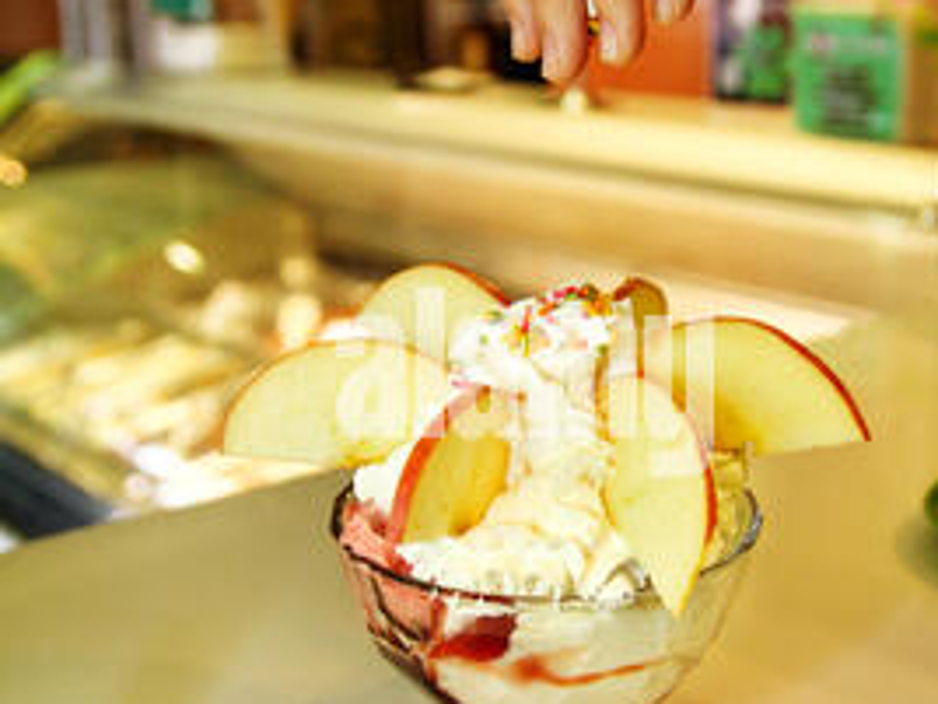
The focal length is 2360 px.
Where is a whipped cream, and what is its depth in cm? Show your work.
Location: (544, 457)
Edges: (519, 593), (551, 295)
Span in the image = √((551 - 519)² + (593 - 295)²) = 300 px
True span ≈ 8.3 cm
Depth = focal length × true span / span in the image = 2360 × 8.3 / 300 = 65.3 cm
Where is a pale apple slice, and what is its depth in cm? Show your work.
Location: (659, 485)
Edges: (635, 376), (680, 611)
Span in the image = √((680 - 635)² + (611 - 376)²) = 239 px
True span ≈ 6.4 cm
Depth = focal length × true span / span in the image = 2360 × 6.4 / 239 = 63.2 cm
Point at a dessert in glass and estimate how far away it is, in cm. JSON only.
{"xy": [540, 527], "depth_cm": 64.1}
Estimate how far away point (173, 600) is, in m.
0.839
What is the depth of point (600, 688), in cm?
64.4
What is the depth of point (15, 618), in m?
0.826
